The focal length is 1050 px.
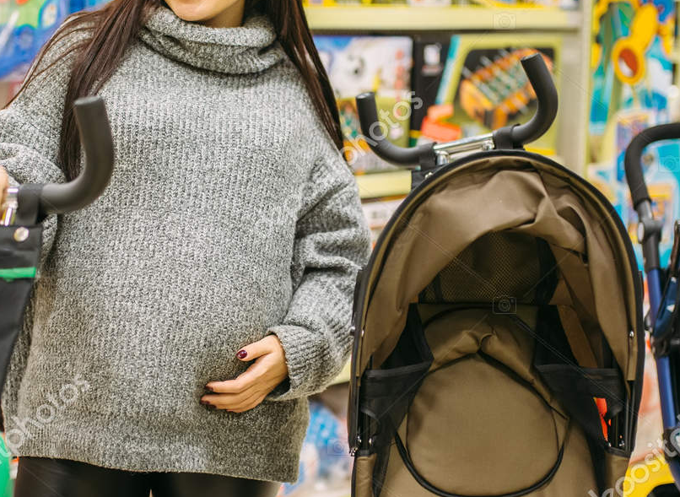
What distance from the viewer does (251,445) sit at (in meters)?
1.53

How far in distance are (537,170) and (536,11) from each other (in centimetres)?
181

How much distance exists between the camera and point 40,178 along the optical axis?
4.61 feet

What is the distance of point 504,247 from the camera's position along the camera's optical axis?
1.78 metres

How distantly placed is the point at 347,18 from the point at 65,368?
5.45 ft

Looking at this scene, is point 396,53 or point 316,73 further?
point 396,53

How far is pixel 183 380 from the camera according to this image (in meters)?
1.46

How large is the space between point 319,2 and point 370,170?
1.64 feet

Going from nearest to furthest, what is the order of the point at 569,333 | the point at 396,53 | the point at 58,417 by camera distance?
1. the point at 58,417
2. the point at 569,333
3. the point at 396,53

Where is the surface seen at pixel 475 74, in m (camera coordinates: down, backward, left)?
(-0.52, -3.19, -0.40)

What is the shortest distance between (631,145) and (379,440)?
2.81 ft

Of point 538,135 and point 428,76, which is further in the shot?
point 428,76

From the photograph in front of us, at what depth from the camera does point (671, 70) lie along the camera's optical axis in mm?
3484

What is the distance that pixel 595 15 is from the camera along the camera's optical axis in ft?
11.0

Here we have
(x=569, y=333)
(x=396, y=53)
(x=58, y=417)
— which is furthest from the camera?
(x=396, y=53)

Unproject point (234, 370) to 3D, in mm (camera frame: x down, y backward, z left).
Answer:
(175, -1498, 152)

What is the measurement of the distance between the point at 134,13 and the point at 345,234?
46 centimetres

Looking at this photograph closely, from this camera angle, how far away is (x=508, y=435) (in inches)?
69.1

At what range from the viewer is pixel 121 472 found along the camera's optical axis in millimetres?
1487

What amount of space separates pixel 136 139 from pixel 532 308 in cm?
74

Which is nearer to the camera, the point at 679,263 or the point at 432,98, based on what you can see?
the point at 679,263

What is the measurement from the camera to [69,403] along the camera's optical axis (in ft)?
4.77

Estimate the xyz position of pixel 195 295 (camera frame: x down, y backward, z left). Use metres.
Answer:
(0.07, -1.46, 0.20)
